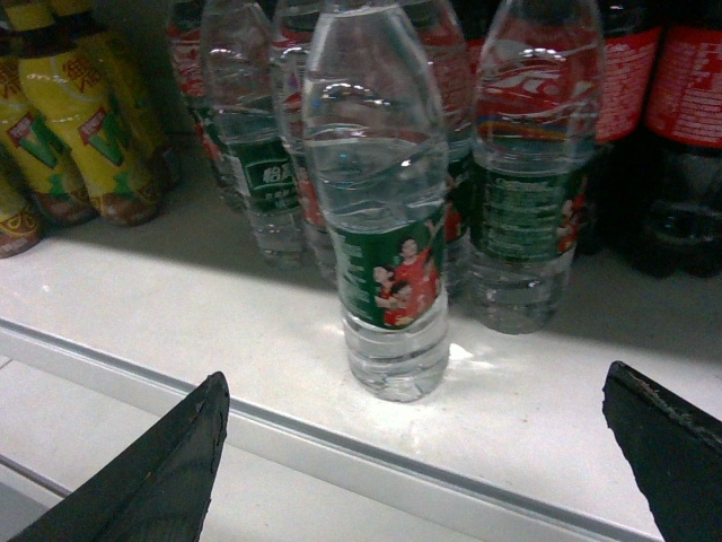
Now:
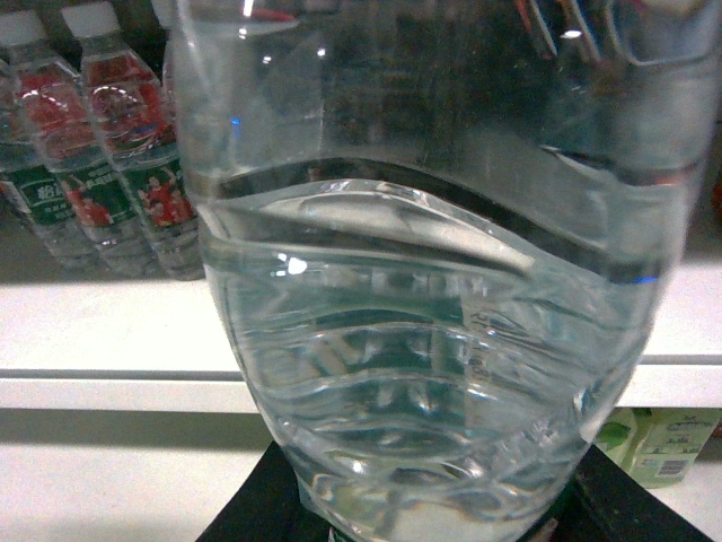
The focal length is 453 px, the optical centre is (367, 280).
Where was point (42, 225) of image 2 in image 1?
[257, 211]
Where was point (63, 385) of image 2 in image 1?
[270, 428]
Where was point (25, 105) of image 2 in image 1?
[282, 66]
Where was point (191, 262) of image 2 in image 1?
hidden
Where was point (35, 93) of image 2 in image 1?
[298, 50]
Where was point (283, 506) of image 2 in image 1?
on the gripper
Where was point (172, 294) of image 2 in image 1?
hidden
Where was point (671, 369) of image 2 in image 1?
out of view
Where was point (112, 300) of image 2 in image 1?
[322, 317]
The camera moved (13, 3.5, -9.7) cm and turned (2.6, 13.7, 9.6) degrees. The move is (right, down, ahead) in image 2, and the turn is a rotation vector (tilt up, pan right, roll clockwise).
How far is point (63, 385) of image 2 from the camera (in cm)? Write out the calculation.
In image 1: (270, 428)
Lens distortion: small
With the camera's turn undone = (270, 428) rotated by (-2.6, -13.7, -9.6) degrees = (177, 489)
Shift in x = 177 − 63 = 114 px
Pixels from centre = 177 − 367 = -190 px
Depth = (focal length × move right − pixels from centre × move ahead) ÷ shift = (453 × 13 − (-190) × (-9.7)) ÷ 114 = (5889 − 1843) ÷ 114 = 4046 ÷ 114 = 35.5 cm
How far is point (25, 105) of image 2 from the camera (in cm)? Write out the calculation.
In image 1: (282, 66)
Lens distortion: small
With the camera's turn undone = (282, 66) rotated by (-2.6, -13.7, -9.6) degrees = (129, 101)
Shift in x = 129 − 25 = 104 px
Pixels from centre = 129 − 367 = -238 px
Depth = (focal length × move right − pixels from centre × move ahead) ÷ shift = (453 × 13 − (-238) × (-9.7)) ÷ 104 = (5889 − 2308.6) ÷ 104 = 3580.4 ÷ 104 = 34.4 cm
